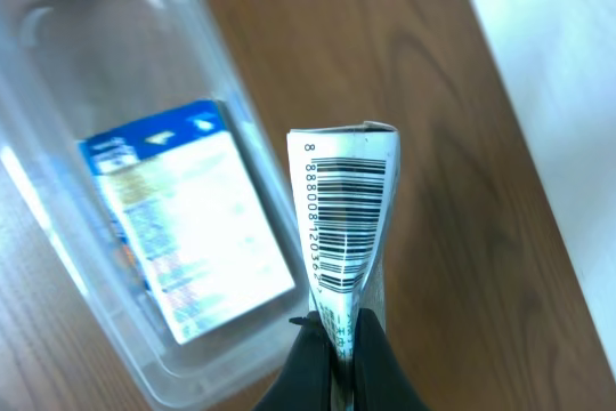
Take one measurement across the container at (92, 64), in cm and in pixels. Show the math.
Physical size ≈ 18.7 cm
Edges: (43, 228), (260, 129)
Size in pixels = sqrt((260 - 43)^2 + (228 - 129)^2) = 239 px
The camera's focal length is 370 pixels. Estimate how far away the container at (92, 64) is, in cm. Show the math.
Distance from the camera = focal length * physical size / size in pixels = 370 * 18.7 / 239 = 28.9 cm
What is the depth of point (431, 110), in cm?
39.1
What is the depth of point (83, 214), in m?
0.292
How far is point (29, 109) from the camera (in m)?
0.280
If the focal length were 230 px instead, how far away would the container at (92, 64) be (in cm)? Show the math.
Distance from the camera = focal length * physical size / size in pixels = 230 * 18.7 / 239 = 18.0 cm
